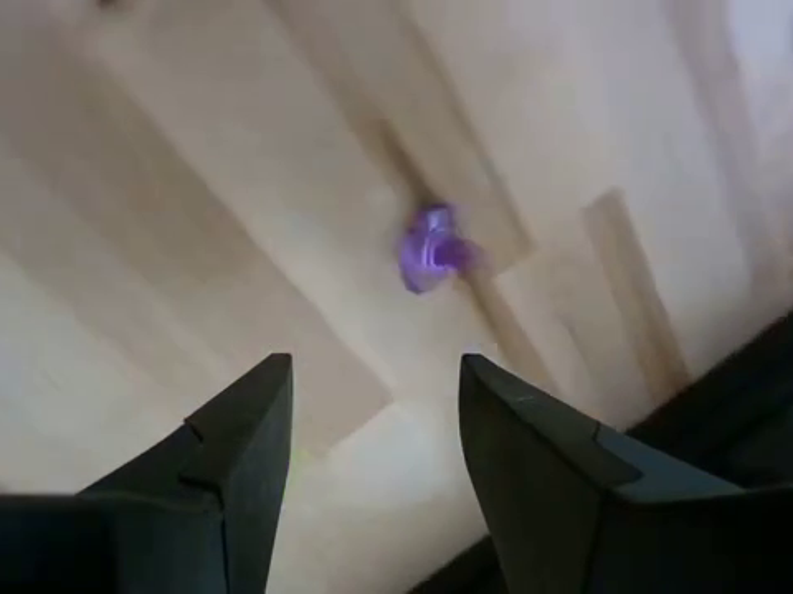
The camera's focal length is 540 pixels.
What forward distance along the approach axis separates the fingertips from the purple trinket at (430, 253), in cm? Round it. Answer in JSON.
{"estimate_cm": 4}

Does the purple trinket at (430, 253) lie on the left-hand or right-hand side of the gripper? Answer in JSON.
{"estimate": "right"}

